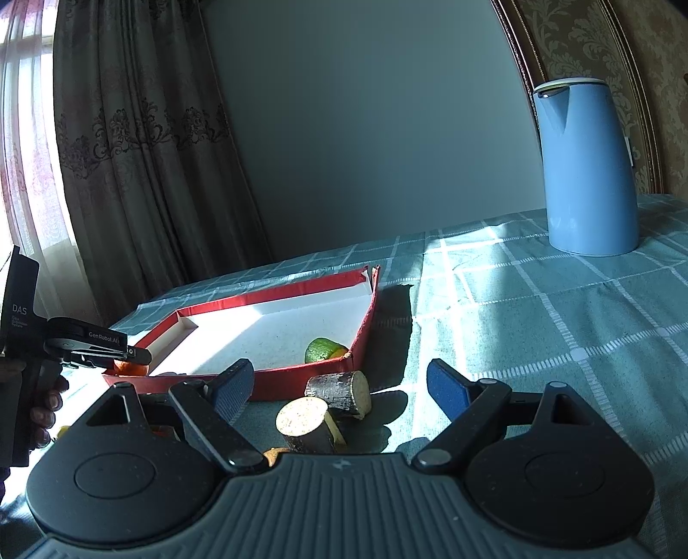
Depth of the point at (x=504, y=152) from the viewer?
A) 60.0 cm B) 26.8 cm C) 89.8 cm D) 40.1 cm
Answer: C)
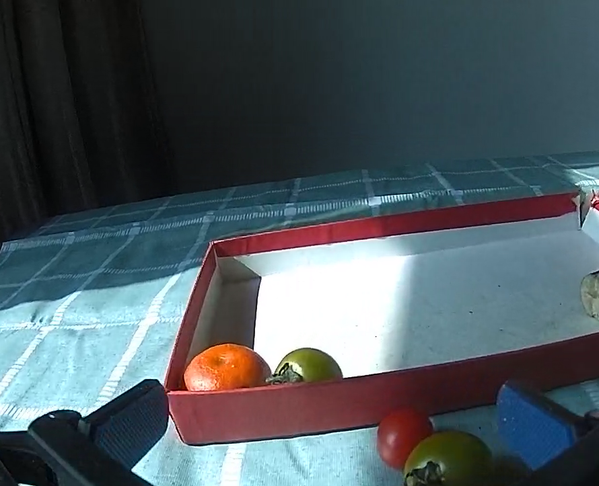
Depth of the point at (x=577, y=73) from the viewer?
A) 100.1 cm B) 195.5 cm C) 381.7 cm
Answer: A)
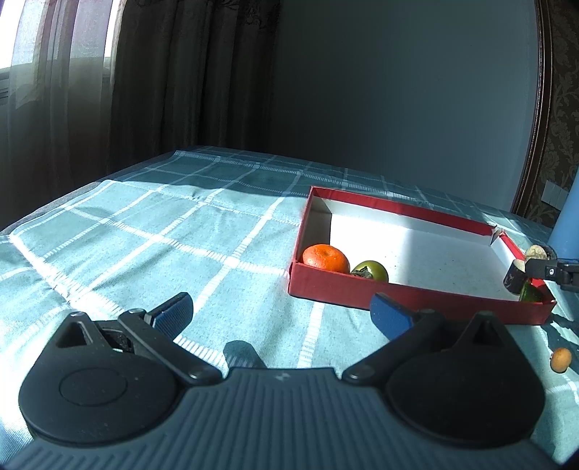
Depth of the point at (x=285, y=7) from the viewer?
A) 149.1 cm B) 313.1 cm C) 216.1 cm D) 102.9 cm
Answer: D)
